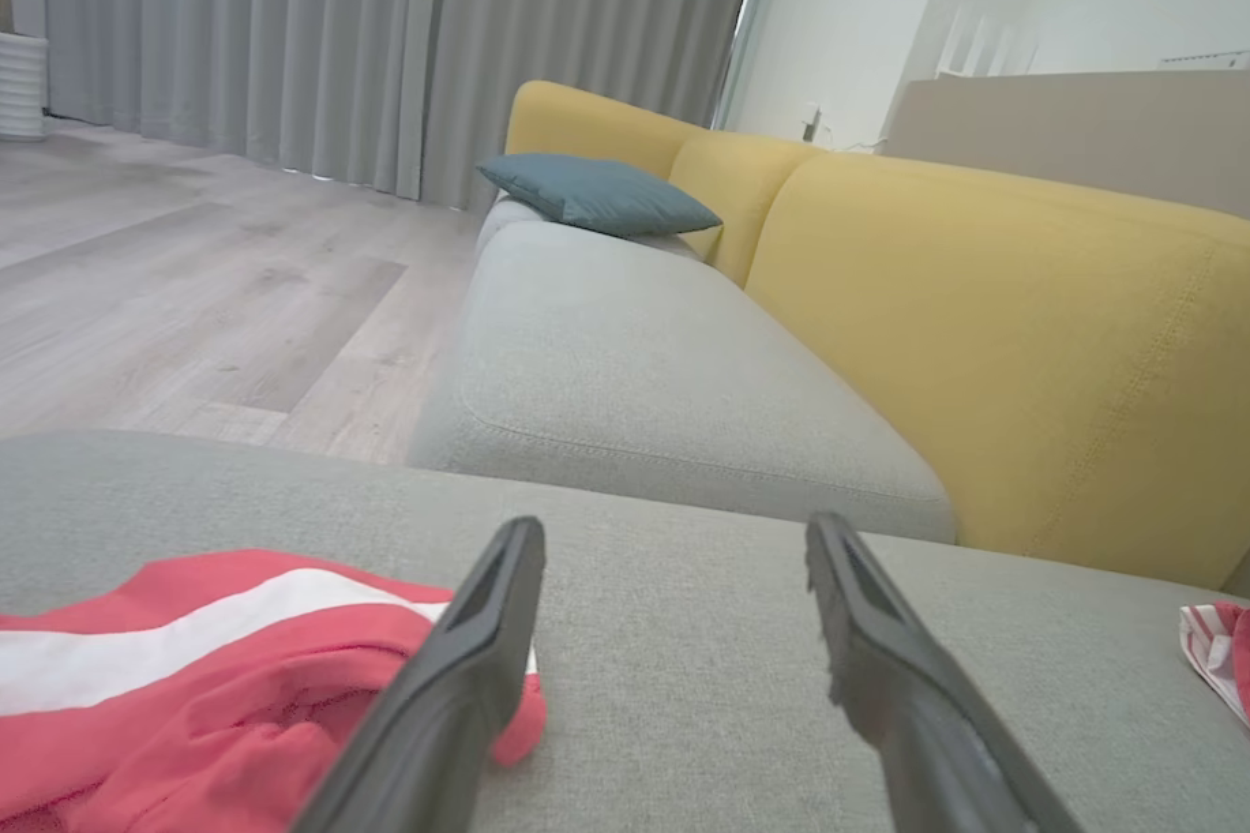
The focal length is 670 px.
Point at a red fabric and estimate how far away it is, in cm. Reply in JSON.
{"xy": [79, 821], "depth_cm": 15.7}
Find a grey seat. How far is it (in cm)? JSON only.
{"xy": [686, 821], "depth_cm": 22.7}
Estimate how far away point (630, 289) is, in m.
1.024
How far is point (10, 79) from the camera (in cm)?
223.1
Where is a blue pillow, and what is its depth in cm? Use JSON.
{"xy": [595, 194], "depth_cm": 157.5}
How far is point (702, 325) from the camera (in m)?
0.939
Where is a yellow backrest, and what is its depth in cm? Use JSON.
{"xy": [1098, 341], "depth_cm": 63.4}
